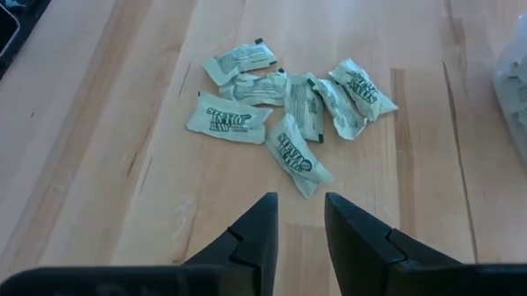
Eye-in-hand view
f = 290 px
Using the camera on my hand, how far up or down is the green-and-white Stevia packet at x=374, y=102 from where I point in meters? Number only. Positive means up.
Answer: 0.021
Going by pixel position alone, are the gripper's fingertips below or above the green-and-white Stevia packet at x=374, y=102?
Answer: below
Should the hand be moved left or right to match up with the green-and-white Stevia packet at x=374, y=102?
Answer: right
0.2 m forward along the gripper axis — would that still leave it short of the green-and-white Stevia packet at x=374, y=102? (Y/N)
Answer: N
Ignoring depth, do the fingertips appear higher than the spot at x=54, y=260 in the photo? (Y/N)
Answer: Y
